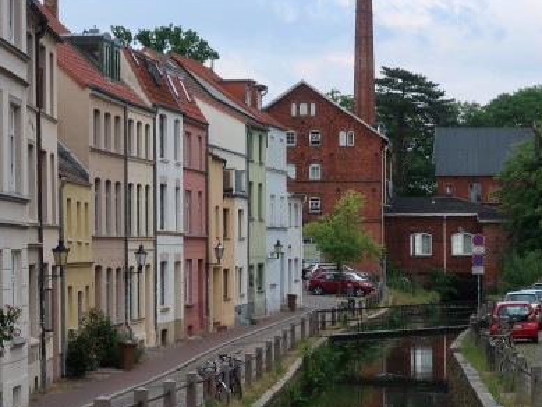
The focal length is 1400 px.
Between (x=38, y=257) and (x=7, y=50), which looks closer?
(x=7, y=50)

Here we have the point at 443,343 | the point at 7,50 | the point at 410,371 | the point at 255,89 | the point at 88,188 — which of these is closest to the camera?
the point at 7,50

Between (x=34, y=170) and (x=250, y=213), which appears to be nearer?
(x=34, y=170)

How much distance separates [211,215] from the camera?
50.9 m

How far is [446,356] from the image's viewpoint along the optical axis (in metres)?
46.6

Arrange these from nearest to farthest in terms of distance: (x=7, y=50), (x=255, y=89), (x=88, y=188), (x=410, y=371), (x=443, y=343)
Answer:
(x=7, y=50), (x=88, y=188), (x=410, y=371), (x=443, y=343), (x=255, y=89)

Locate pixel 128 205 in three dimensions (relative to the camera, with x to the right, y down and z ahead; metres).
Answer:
(-4.05, 0.06, 40.27)

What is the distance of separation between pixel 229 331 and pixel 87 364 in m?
19.0

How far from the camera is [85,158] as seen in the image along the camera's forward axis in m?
36.4

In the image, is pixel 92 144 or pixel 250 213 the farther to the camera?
pixel 250 213

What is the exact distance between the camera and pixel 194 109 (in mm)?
50049

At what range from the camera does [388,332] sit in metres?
53.7

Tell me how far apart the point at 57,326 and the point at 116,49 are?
13882mm

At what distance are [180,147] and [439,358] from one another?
11.5m

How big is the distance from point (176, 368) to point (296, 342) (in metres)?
9.02

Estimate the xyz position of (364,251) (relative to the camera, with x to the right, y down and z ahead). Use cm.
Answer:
(529, 273, 7936)

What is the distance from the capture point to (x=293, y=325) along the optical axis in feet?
135

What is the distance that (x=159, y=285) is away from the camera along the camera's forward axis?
4340 cm

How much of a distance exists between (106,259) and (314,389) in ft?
21.8

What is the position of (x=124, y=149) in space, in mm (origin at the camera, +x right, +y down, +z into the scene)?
(-4138, -1516, 39994)

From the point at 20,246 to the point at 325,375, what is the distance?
15437 mm

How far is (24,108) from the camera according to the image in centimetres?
2631

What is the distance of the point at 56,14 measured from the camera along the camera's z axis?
47.7 m
